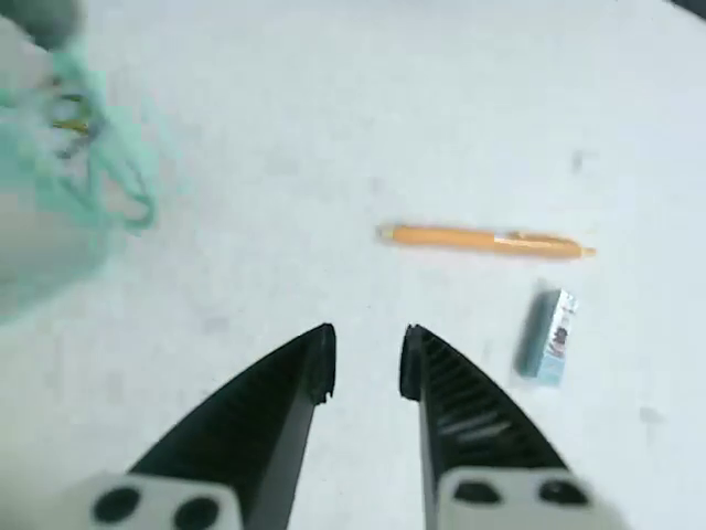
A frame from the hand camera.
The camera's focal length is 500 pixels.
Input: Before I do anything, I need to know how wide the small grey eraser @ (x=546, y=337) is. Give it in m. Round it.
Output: Best guess: 0.03 meters.
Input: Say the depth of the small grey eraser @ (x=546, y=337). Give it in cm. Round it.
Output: It's about 33 centimeters away.
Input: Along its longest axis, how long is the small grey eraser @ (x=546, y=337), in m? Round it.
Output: 0.07 meters or so.
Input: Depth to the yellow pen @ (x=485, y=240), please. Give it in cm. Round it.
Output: The depth is 33 centimeters.
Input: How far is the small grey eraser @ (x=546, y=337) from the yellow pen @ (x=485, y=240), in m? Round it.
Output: I'd say 0.07 meters.
